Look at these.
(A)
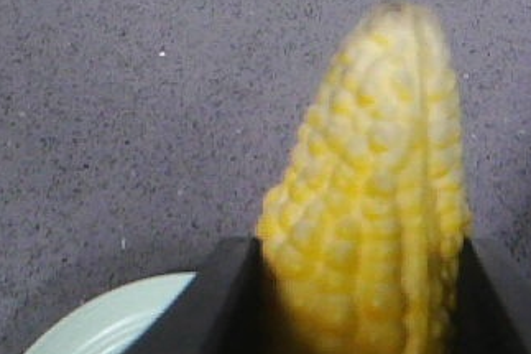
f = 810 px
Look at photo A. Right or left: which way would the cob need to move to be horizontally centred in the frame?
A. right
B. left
B
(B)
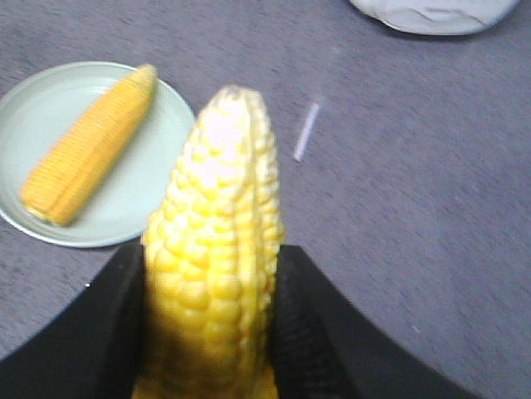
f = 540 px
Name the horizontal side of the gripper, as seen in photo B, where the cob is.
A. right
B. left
B
